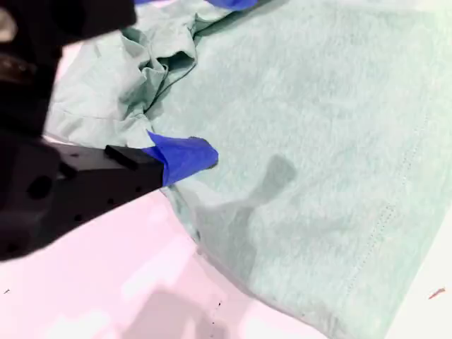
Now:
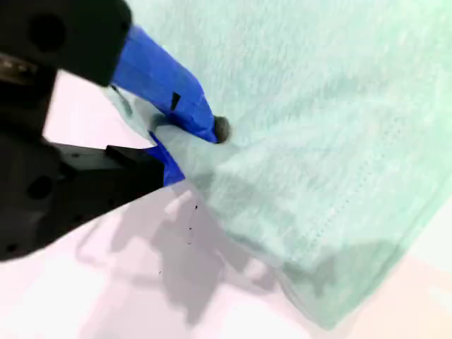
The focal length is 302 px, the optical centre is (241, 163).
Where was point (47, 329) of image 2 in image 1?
out of view
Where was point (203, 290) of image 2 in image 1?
out of view
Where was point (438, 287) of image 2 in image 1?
out of view
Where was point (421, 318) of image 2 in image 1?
out of view
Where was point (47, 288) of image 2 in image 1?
out of view
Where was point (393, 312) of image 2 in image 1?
out of view
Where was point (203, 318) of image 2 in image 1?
out of view
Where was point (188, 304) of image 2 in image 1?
out of view
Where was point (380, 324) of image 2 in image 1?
out of view
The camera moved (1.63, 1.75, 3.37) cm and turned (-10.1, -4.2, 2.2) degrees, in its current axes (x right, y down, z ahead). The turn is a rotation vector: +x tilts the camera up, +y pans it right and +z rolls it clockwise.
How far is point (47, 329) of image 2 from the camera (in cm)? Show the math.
Same point in image 1: out of view, so can't triangulate
Estimated depth ≈ 11.3 cm
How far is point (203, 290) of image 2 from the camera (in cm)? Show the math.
Same point in image 1: out of view, so can't triangulate
Estimated depth ≈ 8.9 cm
